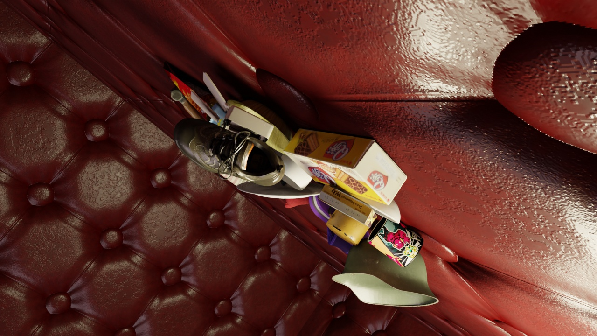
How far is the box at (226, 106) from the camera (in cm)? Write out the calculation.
Edges: (202, 78), (270, 137)
Real size ≈ 18.3 cm
Apparent size = √((270 − 202)² + (137 − 78)²) = 90 px
Focal length ≈ 430 px
Depth = focal length × real size / apparent size = 430 × 18.3 / 90 = 87.4 cm
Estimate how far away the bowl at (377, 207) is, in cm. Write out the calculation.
Edges: (349, 194), (400, 217)
Real size ≈ 11.5 cm
Apparent size = √((400 − 349)² + (217 − 194)²) = 56 px
Depth = focal length × real size / apparent size = 430 × 11.5 / 56 = 88.3 cm
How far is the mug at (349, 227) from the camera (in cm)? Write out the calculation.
Edges: (331, 215), (364, 235)
Real size ≈ 9.9 cm
Apparent size = √((364 − 331)² + (235 − 215)²) = 39 px
Depth = focal length × real size / apparent size = 430 × 9.9 / 39 = 109.2 cm
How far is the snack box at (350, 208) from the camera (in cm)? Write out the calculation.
Edges: (321, 191), (374, 219)
Real size ≈ 12.5 cm
Apparent size = √((374 − 321)² + (219 − 191)²) = 60 px
Depth = focal length × real size / apparent size = 430 × 12.5 / 60 = 89.6 cm
